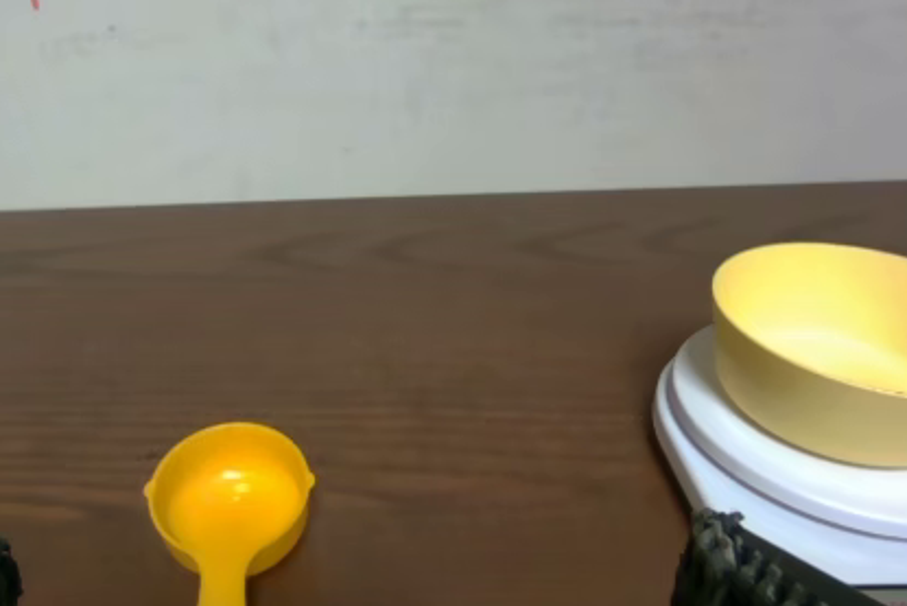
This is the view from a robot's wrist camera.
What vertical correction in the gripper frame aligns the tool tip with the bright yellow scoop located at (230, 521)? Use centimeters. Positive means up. -13.7
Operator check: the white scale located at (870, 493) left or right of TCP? right
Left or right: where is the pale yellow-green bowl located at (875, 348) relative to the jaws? right
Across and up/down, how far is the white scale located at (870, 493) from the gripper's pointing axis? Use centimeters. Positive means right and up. (19.8, -10.7)
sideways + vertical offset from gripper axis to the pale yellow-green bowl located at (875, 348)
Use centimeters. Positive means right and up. (24.4, -8.6)
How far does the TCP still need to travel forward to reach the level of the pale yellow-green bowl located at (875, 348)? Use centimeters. 21.6
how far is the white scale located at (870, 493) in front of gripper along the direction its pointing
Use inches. 5.5
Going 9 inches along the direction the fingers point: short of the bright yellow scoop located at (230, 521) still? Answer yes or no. No.
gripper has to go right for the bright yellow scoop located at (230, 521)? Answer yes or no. No.
